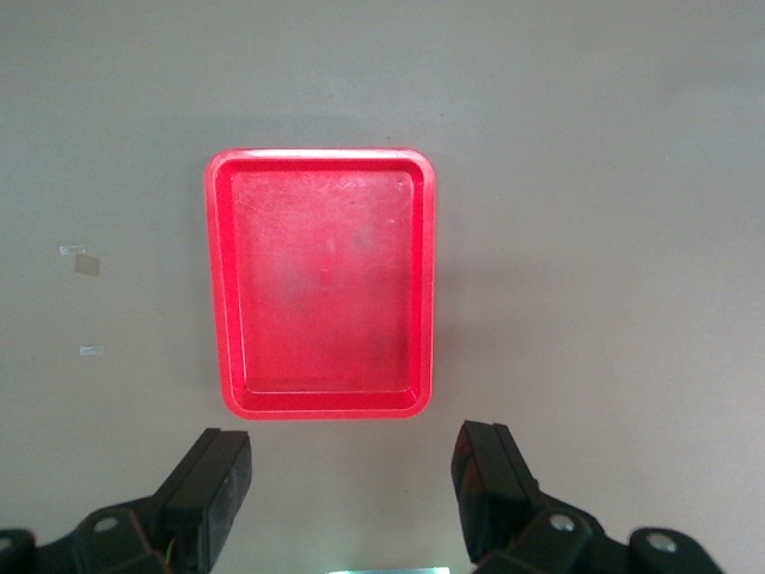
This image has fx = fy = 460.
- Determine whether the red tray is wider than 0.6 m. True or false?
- False.
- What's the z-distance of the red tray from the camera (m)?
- 0.580 m.
